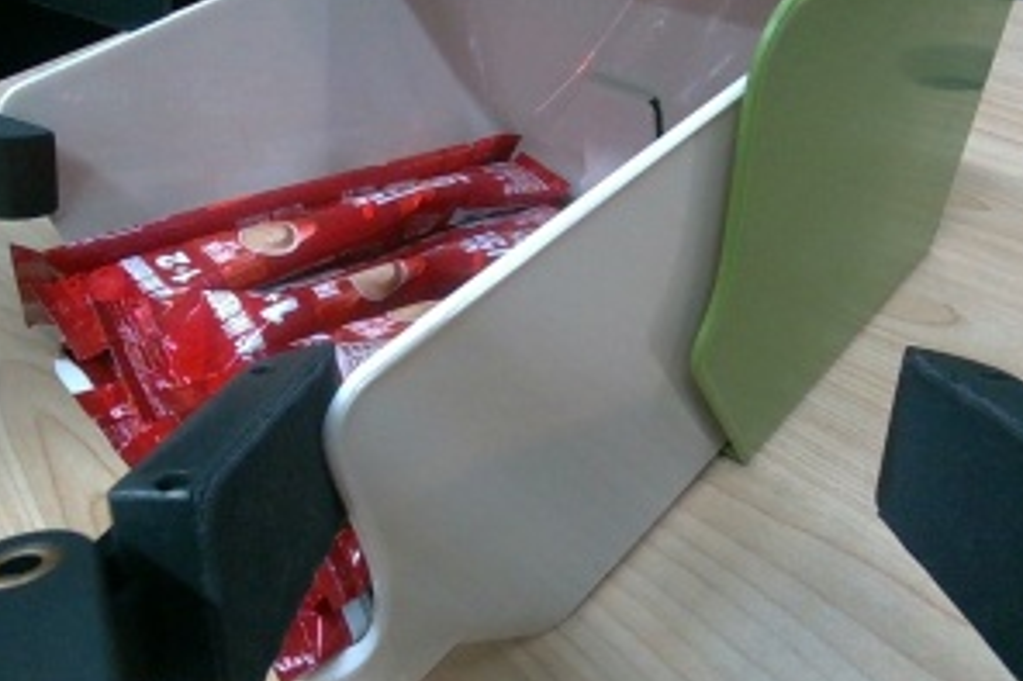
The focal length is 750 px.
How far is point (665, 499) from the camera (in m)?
0.190
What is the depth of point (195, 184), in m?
0.195
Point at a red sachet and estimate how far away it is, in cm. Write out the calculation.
Position in the image: (260, 254)
Edge pixels: (57, 323), (541, 168)
Size in pixels = sqrt((541 - 57)**2 + (323 - 168)**2) = 508 px
Real size ~ 13.3 cm
Depth = focal length * real size / size in pixels = 750 * 13.3 / 508 = 19.6 cm
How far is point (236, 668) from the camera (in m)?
0.067
